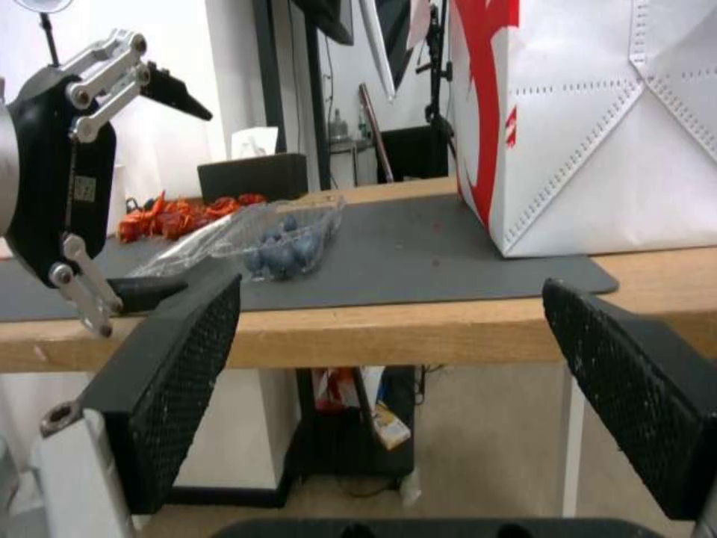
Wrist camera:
Operator: Tell me the distance from the camera to the spot at pixel <498, 240>.
1: 0.30 meters
2: 0.19 meters
Robot: 1
Operator: What is the Euclidean distance between the spot at pixel <498, 240> and the spot at pixel <332, 249>?
1: 0.12 meters
2: 0.17 meters
Robot: 2
Operator: So how far is the spot at pixel <488, 348> from the spot at pixel <382, 377>?
1: 2.46 meters
2: 1.33 meters
Robot: 2
Operator: Compute the depth of the spot at pixel <488, 348> in camera coordinates.
1: 0.33 meters
2: 0.22 meters
Robot: 2
